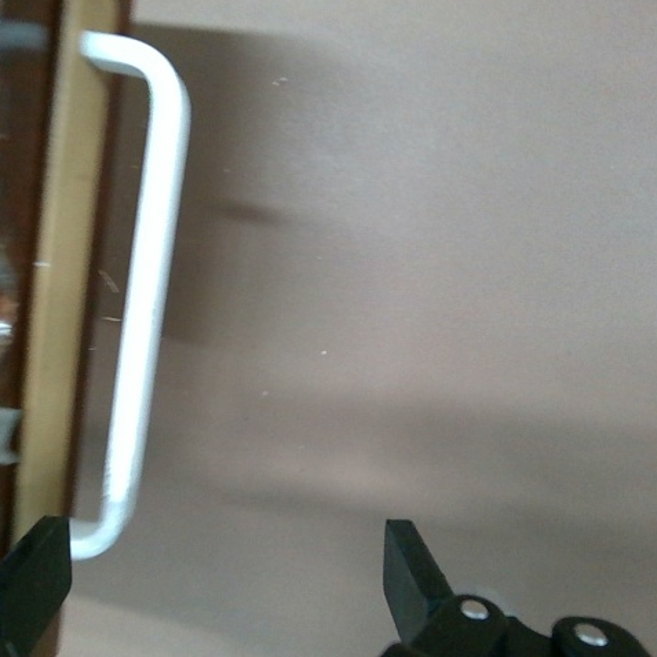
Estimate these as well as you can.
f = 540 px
jaw alignment to the handle (inches) = 1.2 to the left and 5.6 up
